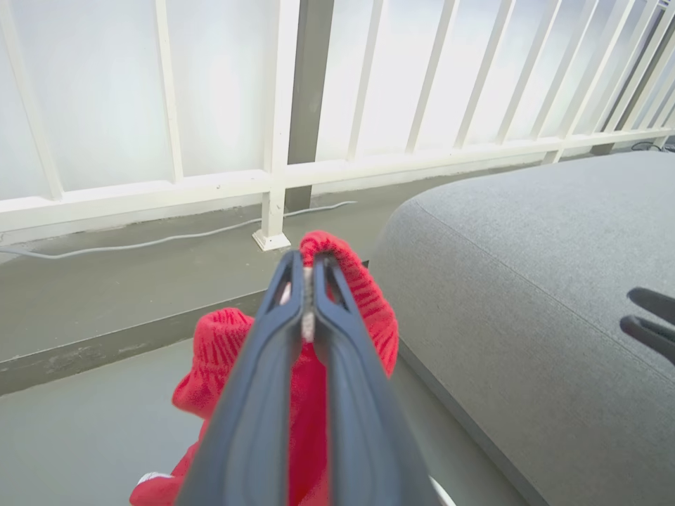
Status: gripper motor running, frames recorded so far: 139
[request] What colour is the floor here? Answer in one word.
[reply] Grey
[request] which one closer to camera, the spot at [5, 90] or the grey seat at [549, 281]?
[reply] The grey seat at [549, 281].
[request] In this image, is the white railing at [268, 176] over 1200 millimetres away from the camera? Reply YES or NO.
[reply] NO.
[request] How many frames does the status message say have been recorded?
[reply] 139 frames
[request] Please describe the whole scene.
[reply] A dark gripper is holding a piece of red ribbed fabric above a grey floor. A grey upholstered piece of furniture is on the right, with the dark tips of another gripper at the edge of the picture. Behind them, a white railing runs in front of pale panels, and a thin white cable lies near its base.
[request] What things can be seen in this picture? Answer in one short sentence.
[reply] A red knitted item held in a gripper, a grey padded seat, a white railing and a thin white cable.
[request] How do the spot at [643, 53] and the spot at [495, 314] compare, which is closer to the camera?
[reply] The spot at [495, 314].
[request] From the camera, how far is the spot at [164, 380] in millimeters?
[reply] 556 millimetres.
